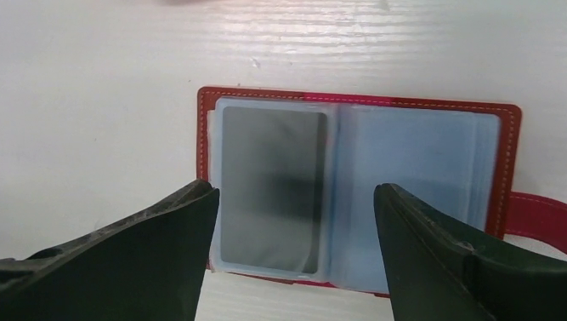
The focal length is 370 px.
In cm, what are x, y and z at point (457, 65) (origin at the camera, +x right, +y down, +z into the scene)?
(8.2, -4.4, 16.7)

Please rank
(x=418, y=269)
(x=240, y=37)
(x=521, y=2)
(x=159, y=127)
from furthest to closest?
(x=159, y=127)
(x=240, y=37)
(x=521, y=2)
(x=418, y=269)

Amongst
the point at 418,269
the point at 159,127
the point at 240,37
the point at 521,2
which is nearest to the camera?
the point at 418,269

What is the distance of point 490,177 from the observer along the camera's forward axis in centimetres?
16.8

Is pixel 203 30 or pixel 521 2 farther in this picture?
pixel 203 30

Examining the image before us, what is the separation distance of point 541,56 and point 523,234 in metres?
0.084

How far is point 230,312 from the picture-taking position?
0.738 ft

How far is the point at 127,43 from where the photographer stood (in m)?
0.206

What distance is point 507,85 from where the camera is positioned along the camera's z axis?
0.163 metres

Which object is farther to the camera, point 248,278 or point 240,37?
point 248,278

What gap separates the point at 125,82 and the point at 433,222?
0.602 feet

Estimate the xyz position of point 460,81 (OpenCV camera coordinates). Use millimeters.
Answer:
(84, -37, 168)

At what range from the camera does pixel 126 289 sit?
2.99 inches

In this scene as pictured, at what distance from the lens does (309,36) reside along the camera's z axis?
18.1cm

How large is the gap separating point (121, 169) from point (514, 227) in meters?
0.216

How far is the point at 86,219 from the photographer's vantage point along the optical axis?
0.236 m

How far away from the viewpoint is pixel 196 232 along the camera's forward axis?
12.5 cm

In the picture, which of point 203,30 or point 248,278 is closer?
point 203,30

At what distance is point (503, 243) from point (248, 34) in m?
0.151

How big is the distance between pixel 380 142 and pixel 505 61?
0.068 m

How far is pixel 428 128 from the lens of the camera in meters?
0.169

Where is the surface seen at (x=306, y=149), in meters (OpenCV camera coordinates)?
(0.012, -0.006, 0.184)

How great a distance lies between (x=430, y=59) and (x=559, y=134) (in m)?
0.068
